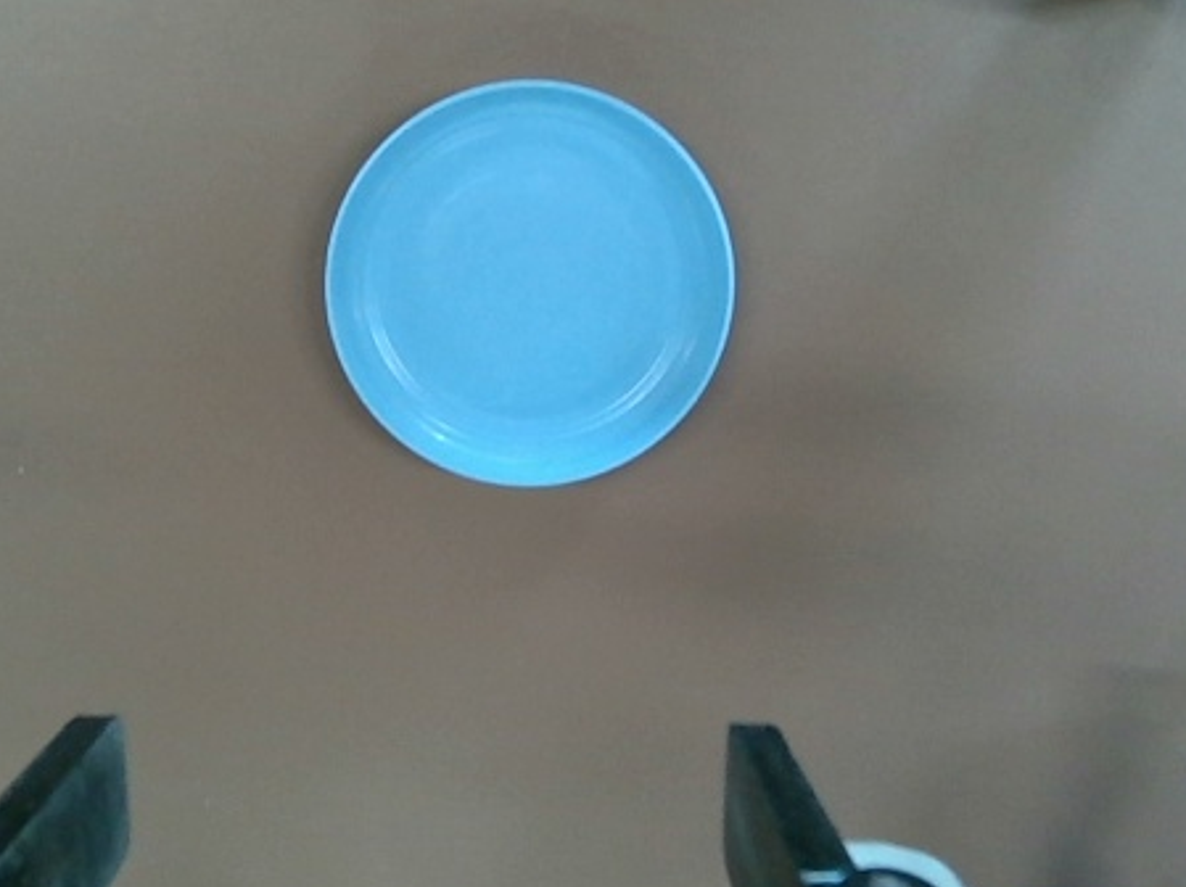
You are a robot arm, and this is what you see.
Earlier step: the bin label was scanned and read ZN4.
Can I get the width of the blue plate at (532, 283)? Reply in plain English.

20.0 centimeters or so.

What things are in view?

A blue plate, two dark gripper fingers, and a partly visible white object

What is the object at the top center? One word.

Plate

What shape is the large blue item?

It is round.

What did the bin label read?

ZN4

